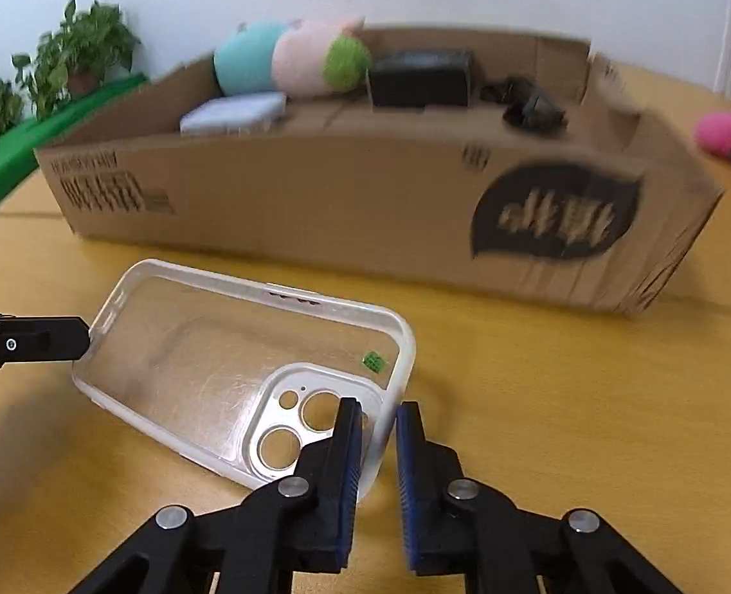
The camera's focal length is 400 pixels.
The actual distance between the pale flat box located at (234, 115) and the long open cardboard box located at (376, 206) is close to 25.6 centimeters.
Of the surface at (466, 191) and the pale flat box located at (234, 115), the lower depth value goes to the surface at (466, 191).
Measured in 3D, the distance from the surface at (411, 150) to the surface at (656, 135) is 16.3 centimeters.
The depth of the surface at (119, 205) is 22.6 centimeters.
The range from the camera to the long open cardboard box located at (376, 206) is 16.7 centimeters.
For the surface at (157, 44) versus the surface at (656, 135), closer to the camera is the surface at (656, 135).
The distance between the lens and the surface at (42, 358) is 13.4 centimeters.
